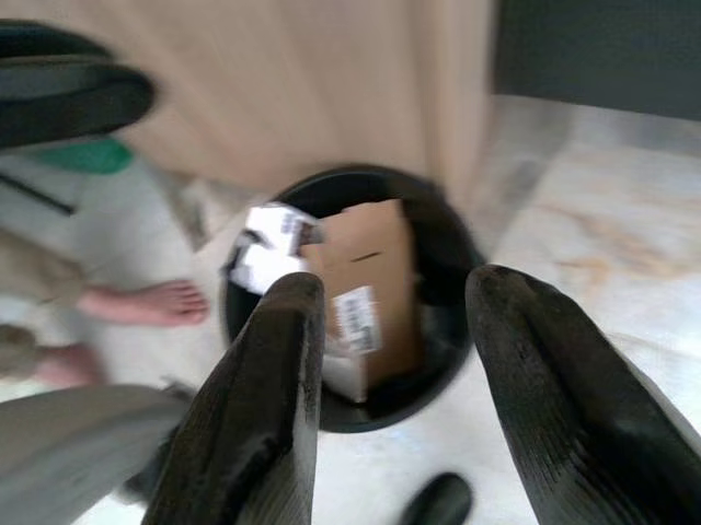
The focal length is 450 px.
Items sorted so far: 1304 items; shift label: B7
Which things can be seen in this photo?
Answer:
A black bin, a brown cardboard piece with a white label, crumpled white material, dark gripper fingers, bare feet and a pale floor are in view.
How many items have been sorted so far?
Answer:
So far, 1304 items have been sorted.
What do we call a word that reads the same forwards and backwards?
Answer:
A palindrome
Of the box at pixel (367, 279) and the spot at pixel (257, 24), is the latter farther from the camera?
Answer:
No.
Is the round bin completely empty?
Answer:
No, it isn't.
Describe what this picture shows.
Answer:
Dark gripper fingers hang over a round black bin holding brown cardboard and white scraps, with someone's bare feet on the pale floor nearby.
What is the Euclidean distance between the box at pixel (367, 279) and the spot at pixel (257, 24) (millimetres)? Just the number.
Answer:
322
